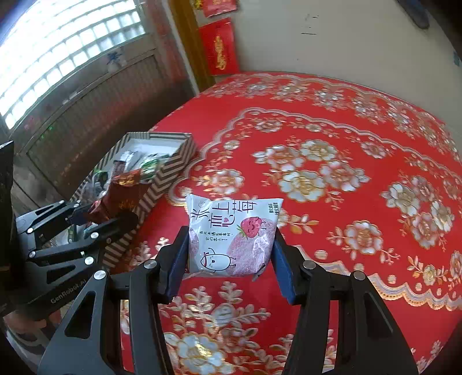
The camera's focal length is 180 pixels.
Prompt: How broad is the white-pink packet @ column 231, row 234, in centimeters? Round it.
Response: Just about 5 cm.

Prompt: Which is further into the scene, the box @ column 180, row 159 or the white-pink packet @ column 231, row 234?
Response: It's the box.

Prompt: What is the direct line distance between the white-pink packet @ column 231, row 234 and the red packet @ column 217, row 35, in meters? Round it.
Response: Estimated: 0.78 m.

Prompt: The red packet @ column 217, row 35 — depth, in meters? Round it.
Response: About 0.53 m from the camera.

